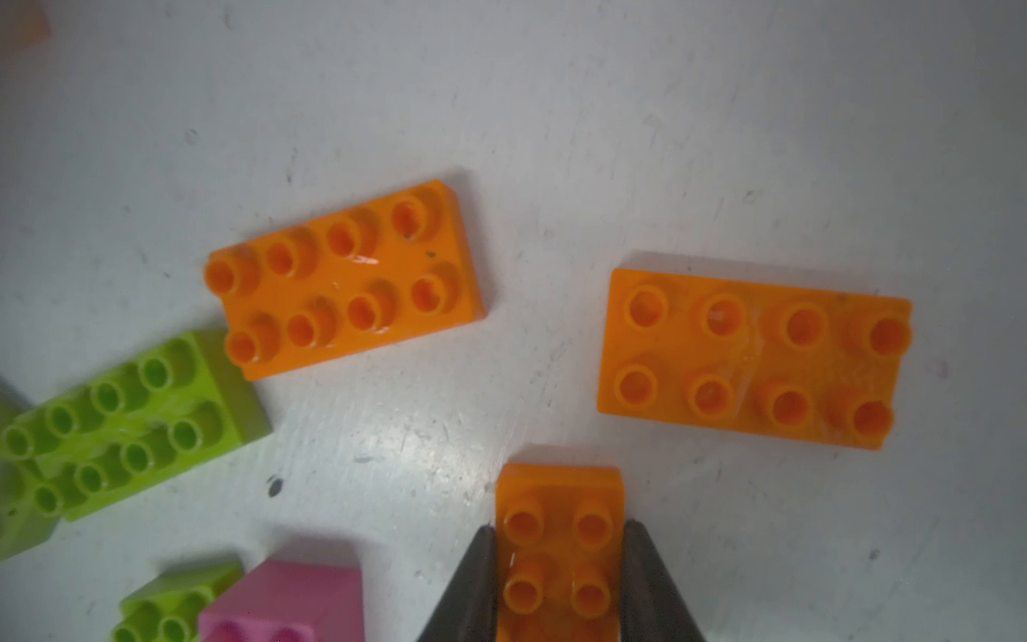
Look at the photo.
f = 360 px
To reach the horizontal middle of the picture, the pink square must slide right.
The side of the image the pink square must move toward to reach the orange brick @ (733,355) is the right.
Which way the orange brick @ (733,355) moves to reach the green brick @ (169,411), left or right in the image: left.
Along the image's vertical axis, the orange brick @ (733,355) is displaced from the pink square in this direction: up.
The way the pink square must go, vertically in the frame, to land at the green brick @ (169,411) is up.
